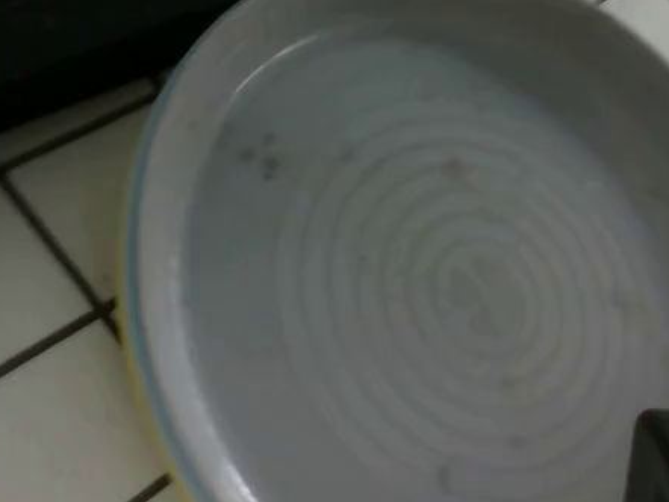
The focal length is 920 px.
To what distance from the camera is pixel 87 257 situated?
237mm

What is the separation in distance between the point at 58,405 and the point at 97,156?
0.066 metres

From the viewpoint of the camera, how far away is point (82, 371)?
8.93 inches

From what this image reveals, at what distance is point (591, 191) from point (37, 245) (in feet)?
0.580

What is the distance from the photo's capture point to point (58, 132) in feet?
0.797

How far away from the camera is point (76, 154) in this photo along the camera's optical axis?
24.3 centimetres

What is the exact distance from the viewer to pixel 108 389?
0.751 feet

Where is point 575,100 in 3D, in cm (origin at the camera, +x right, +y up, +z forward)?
(8.1, 5.0, 30.5)

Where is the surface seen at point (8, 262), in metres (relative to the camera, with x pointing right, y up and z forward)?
(-0.078, -0.003, 0.227)

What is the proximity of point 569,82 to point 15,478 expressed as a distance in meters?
0.205

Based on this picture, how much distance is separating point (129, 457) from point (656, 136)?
19.8 centimetres

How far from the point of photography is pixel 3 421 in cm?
21.5

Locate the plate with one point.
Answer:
(476, 300)

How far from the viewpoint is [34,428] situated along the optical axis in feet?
0.715

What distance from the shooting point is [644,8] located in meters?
0.376
